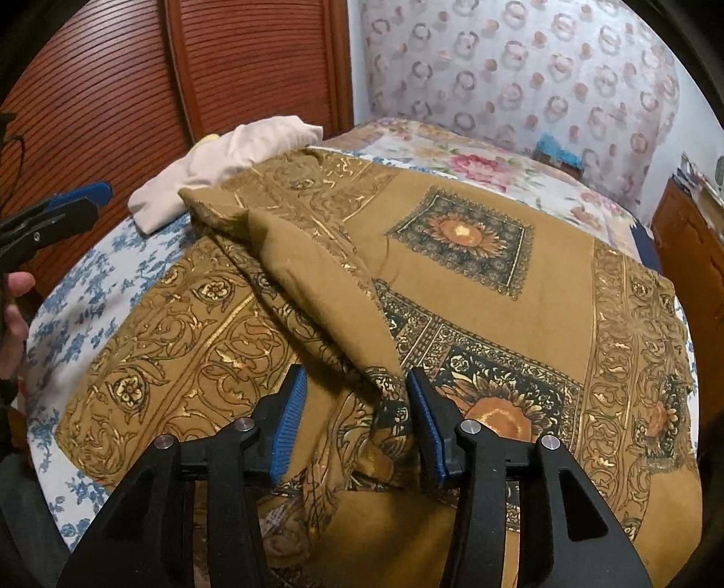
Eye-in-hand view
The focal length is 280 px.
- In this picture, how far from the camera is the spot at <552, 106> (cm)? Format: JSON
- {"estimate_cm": 109}
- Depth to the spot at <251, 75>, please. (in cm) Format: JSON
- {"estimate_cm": 67}
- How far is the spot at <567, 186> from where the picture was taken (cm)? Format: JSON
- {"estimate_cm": 84}
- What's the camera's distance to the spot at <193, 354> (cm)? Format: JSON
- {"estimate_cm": 12}
